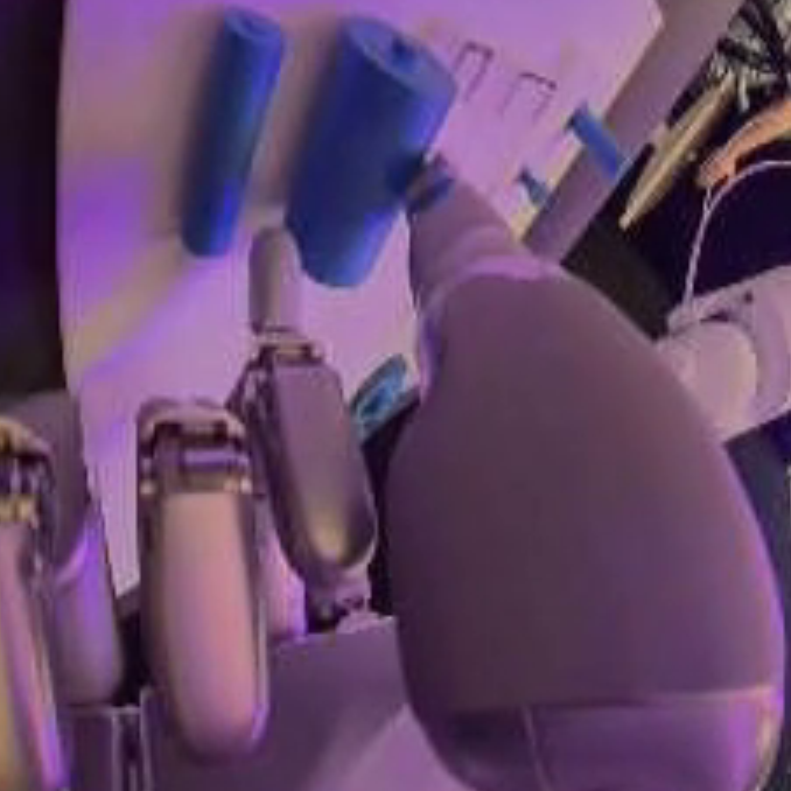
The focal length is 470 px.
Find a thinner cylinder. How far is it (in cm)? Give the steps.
Pixel: (236, 127)
Opposite edges: (197, 252), (256, 15)
Size in the image = sqrt((256 - 197)^2 + (252 - 15)^2) = 244 px
True size ≈ 4.8 cm
Distance from the camera = focal length * true size / size in the image = 470 * 4.8 / 244 = 9.2 cm
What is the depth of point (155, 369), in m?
0.153
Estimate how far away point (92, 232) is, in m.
0.100
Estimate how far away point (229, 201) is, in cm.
10.6
